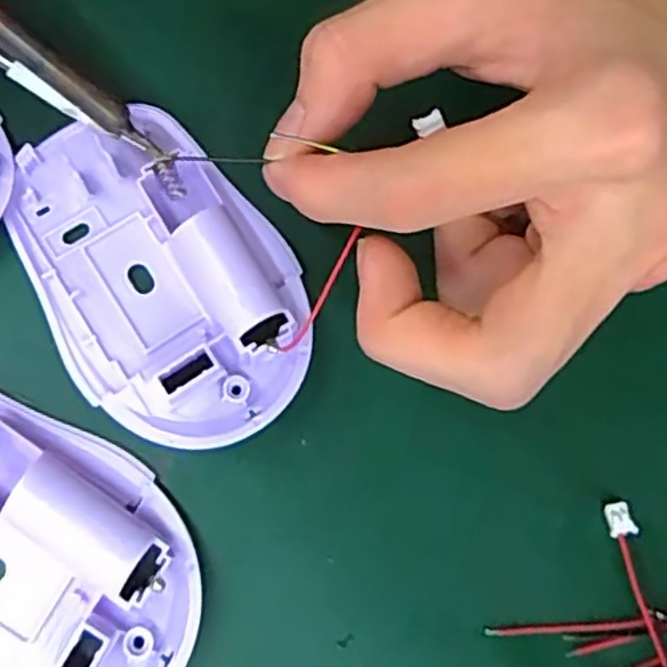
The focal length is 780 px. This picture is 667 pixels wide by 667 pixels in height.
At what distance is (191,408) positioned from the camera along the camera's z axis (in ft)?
0.641

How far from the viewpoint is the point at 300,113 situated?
0.602 ft

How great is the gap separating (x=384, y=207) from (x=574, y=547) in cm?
10.0

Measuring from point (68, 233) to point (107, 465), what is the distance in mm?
62

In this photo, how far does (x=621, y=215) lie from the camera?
0.534ft

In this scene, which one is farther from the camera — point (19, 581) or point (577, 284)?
point (19, 581)

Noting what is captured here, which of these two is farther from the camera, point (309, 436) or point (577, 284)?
point (309, 436)

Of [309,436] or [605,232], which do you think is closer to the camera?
[605,232]

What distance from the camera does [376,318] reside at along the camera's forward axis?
0.570 ft

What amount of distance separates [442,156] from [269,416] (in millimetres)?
76

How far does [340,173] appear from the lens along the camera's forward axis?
0.168 metres

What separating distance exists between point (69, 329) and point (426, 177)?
10.0cm

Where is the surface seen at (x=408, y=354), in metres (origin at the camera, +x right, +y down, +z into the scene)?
(0.015, 0.003, 0.171)

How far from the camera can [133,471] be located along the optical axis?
192 mm

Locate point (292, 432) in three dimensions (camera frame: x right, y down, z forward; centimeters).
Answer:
(-1.1, 2.4, 20.3)

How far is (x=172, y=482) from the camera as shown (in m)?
0.196

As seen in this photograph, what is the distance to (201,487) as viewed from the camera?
0.644ft

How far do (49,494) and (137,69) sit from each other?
0.131m

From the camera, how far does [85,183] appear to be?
0.207 meters

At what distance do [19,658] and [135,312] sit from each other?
0.271 ft

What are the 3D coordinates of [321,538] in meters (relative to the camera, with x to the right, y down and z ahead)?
(-0.004, 0.048, 0.198)
